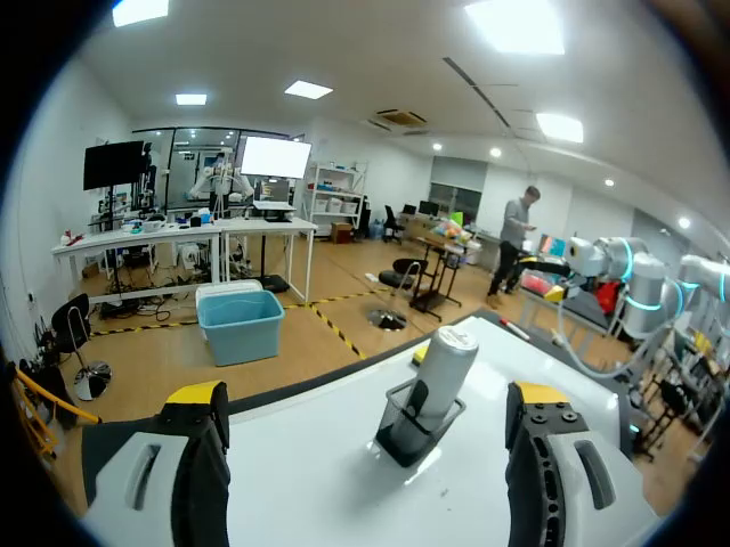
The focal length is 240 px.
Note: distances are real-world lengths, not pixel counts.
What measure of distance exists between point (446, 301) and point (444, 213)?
3451 millimetres

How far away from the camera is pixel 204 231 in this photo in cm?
132.0

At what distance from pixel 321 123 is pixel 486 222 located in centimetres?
414.9

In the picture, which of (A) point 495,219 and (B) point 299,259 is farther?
(A) point 495,219

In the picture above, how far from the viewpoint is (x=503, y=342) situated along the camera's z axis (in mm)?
611

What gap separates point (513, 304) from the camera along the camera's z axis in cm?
332.1

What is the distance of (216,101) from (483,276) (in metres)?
6.282

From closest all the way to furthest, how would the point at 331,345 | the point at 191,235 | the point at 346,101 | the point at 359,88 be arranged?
the point at 191,235 < the point at 331,345 < the point at 359,88 < the point at 346,101

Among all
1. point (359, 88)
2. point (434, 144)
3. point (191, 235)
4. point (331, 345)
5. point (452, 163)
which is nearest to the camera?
point (191, 235)

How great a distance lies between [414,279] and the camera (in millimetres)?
2002

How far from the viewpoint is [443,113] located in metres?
2.894

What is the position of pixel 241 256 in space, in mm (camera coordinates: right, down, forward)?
(-1702, -332, 2842)

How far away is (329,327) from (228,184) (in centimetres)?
201.8

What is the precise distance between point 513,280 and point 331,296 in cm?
333.0

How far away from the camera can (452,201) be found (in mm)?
5452

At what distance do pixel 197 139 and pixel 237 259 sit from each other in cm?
369.5

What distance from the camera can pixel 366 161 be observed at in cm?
488.0

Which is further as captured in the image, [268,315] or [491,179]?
[491,179]

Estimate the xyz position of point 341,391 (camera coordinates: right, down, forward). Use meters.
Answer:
(-0.049, 0.183, 0.374)

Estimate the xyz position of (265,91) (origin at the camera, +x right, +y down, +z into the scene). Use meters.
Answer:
(-1.700, -3.072, 2.697)

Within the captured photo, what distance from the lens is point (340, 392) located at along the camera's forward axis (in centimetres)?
37.2

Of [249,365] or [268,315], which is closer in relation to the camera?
[249,365]

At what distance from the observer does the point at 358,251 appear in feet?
14.266
